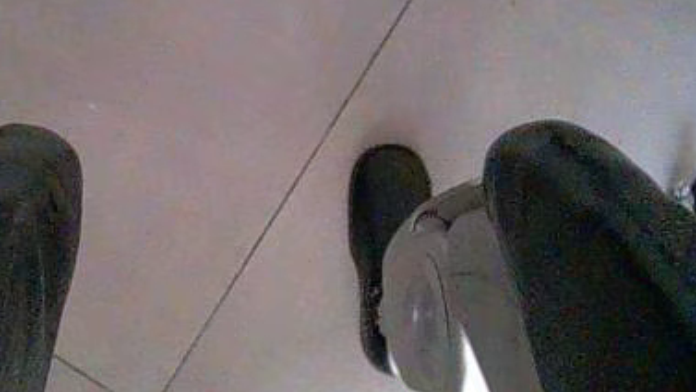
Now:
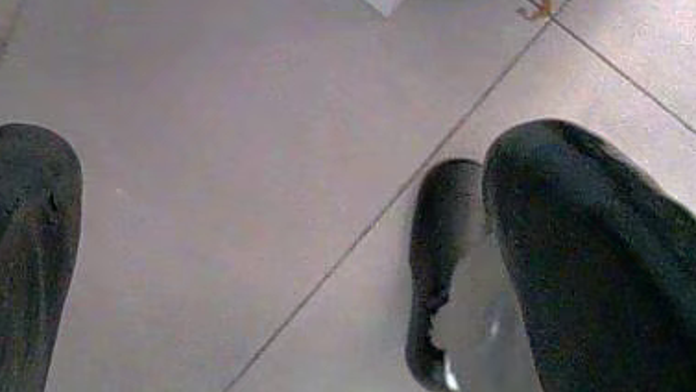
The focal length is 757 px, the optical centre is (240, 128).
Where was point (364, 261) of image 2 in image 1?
[347, 134]
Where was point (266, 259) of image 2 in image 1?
[250, 149]
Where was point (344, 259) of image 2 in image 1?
[327, 136]
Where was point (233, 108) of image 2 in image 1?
[192, 2]
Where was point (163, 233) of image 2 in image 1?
[142, 141]
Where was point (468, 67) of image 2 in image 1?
out of view
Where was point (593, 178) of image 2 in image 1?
on the gripper
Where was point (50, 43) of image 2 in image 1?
out of view
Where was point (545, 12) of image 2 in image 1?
out of view
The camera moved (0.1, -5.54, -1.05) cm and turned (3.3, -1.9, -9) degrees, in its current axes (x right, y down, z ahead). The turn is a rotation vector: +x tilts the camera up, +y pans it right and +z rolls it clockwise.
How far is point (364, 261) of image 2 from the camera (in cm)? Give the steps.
Match in image 1: (347, 134)
Lens distortion: small
Without the rotation = (347, 134) rotated by (-3.3, 1.9, 9) degrees = (367, 196)
Shift in y = 196 − 261 = -65 px
Pixels from centre = 196 − 128 = 68 px
Depth = (focal length × move down − pixels from centre × move ahead) ÷ shift = (757 × (-5.54) − 68 × (-1.05)) ÷ (-65) = (-4193.78 − (-71.4)) ÷ (-65) = -4122.38 ÷ (-65) = 63.4 cm
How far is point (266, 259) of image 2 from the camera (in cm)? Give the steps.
Match in image 1: (250, 149)
Lens distortion: small
Without the rotation = (250, 149) rotated by (-3.3, 1.9, 9) degrees = (268, 196)
Shift in y = 196 − 259 = -63 px
Pixels from centre = 196 − 128 = 68 px
Depth = (focal length × move down − pixels from centre × move ahead) ÷ shift = (757 × (-5.54) − 68 × (-1.05)) ÷ (-63) = (-4193.78 − (-71.4)) ÷ (-63) = -4122.38 ÷ (-63) = 65.4 cm
